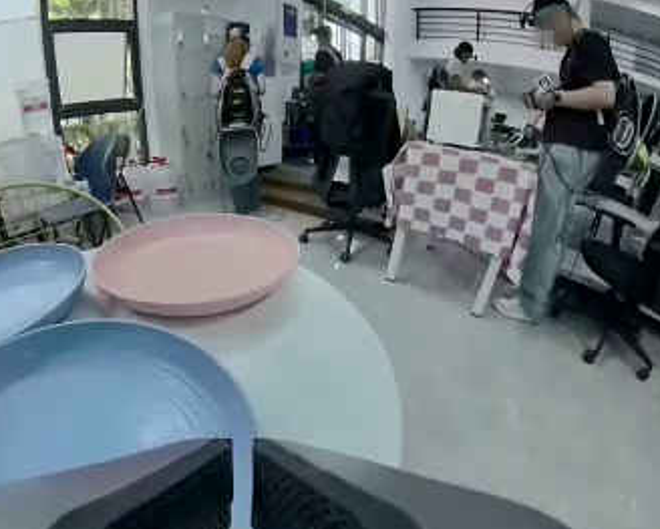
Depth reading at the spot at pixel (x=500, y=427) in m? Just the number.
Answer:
0.97
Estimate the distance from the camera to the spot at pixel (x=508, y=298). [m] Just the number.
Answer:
1.65
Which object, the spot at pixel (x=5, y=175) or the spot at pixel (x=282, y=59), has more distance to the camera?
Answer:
spot at pixel (x=282, y=59)
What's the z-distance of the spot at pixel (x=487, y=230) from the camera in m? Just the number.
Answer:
1.40
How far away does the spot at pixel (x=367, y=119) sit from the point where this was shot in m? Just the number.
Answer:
1.57
